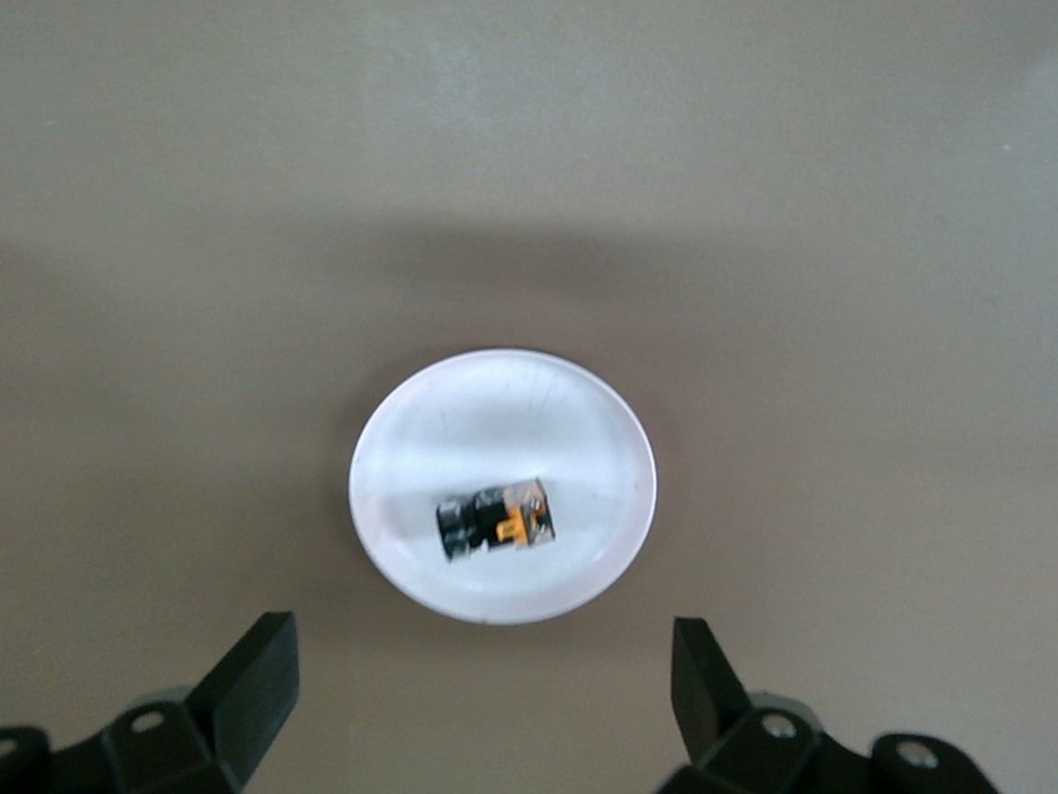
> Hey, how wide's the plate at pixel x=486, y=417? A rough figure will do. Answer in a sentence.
It measures about 19 cm.
